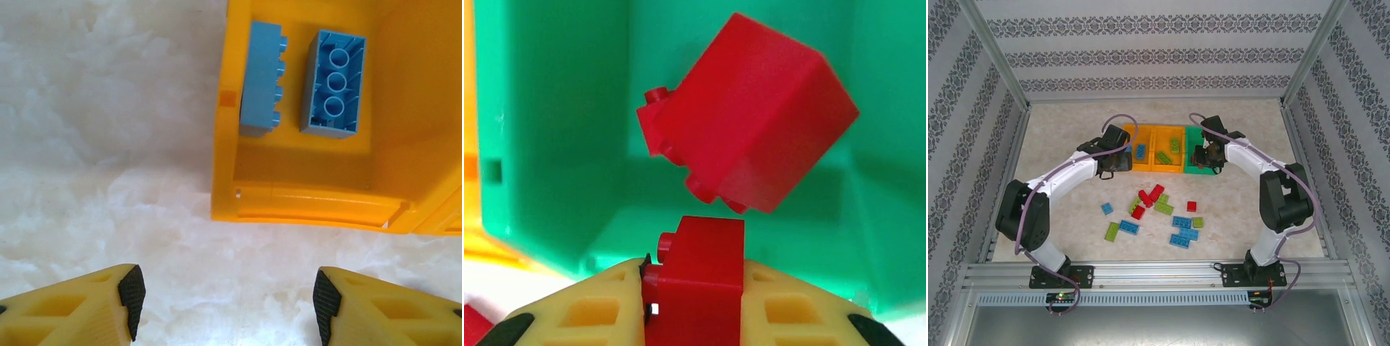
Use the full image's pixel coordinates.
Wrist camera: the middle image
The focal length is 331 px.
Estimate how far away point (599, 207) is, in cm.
13.3
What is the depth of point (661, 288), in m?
0.072
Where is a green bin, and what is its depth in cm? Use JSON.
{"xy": [556, 117], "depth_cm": 10.1}
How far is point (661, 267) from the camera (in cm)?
7.8
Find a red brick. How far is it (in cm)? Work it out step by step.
Location: (703, 271)
Endpoints: (642, 283), (743, 283)
Apparent size = 743 - 642 = 101 px
True size: about 2.3 cm
Depth = focal length * true size / apparent size = 331 * 2.3 / 101 = 7.5 cm
